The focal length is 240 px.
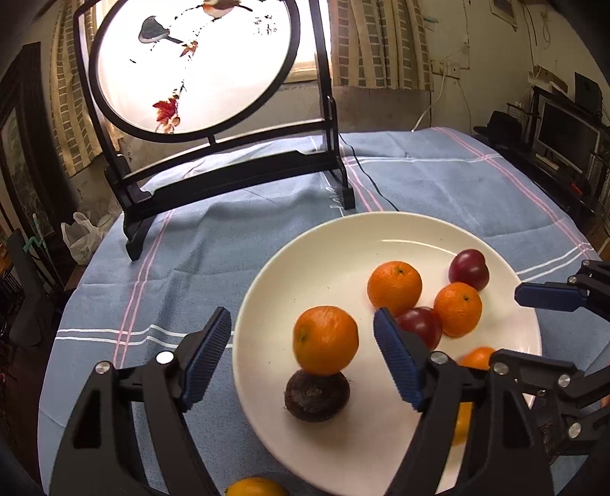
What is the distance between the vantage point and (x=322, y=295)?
0.21m

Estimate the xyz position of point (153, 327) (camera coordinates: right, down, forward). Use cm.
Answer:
(-14.5, 7.5, 18.8)

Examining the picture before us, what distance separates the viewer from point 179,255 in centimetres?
27.9

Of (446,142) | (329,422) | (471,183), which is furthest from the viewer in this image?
(446,142)

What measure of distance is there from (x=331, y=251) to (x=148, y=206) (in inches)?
12.16

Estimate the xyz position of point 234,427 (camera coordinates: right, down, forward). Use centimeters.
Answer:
(-5.0, 13.3, 13.4)

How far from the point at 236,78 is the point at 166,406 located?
0.34 m

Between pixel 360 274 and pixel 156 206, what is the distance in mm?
330

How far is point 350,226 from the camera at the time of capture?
0.24 meters

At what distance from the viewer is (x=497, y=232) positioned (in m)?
0.24

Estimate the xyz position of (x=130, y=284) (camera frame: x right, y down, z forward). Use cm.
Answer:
(-23.2, 4.5, 25.3)

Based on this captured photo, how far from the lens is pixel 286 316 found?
0.631 ft

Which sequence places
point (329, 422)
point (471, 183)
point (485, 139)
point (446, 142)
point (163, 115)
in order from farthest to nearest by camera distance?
point (485, 139) > point (446, 142) > point (471, 183) > point (163, 115) > point (329, 422)

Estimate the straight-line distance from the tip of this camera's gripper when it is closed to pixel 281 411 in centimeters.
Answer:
7.4

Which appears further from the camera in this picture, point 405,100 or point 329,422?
point 405,100

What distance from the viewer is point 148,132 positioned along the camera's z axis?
0.24 m

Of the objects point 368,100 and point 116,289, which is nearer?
point 116,289

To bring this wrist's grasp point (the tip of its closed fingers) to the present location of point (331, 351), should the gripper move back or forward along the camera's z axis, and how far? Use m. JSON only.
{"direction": "back", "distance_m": 0.019}

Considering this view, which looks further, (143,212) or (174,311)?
(143,212)

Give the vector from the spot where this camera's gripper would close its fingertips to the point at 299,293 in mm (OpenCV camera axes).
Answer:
(-1, 3, 77)

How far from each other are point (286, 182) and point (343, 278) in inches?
9.13

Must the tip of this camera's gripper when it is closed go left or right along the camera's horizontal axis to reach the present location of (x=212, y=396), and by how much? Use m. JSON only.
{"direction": "left", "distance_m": 0.072}

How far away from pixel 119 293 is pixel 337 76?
2.932 feet

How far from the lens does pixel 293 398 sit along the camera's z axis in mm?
127

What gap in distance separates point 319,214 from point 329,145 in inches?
4.26

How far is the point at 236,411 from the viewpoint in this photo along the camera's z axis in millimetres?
144

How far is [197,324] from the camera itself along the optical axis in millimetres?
206
